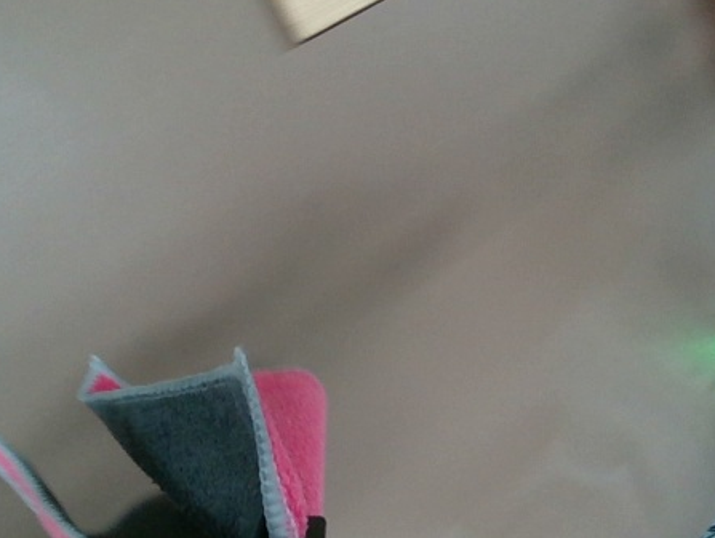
**Question:** What distance is the surface at <555, 106> from the camera at (inches)?
**Answer:** 28.7 inches

**Question:** Determine whether the surface at <711, 168> is positioned farther from the camera than the surface at <392, 409>. (Y/N)
**Answer:** Y

**Question:** In this picture, how far from the camera is the surface at <368, 285> (inches)?
**Answer:** 24.5 inches

**Question:** The surface at <189, 239> vs the surface at <474, 375>, which is nearer the lens?
**Answer:** the surface at <189, 239>

**Question:** Could you work out the distance between the surface at <495, 453> and the surface at <368, 285> (inches)?
**Answer:** 10.6 inches

